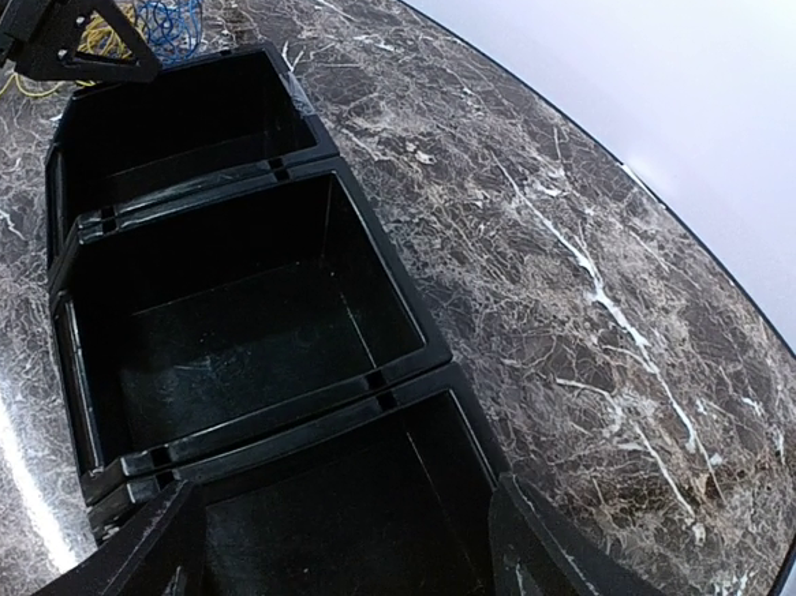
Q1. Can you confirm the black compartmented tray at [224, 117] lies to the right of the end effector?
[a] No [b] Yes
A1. a

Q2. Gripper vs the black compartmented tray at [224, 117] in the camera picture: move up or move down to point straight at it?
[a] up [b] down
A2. a

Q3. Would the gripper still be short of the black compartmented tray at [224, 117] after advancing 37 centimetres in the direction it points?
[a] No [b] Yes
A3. a

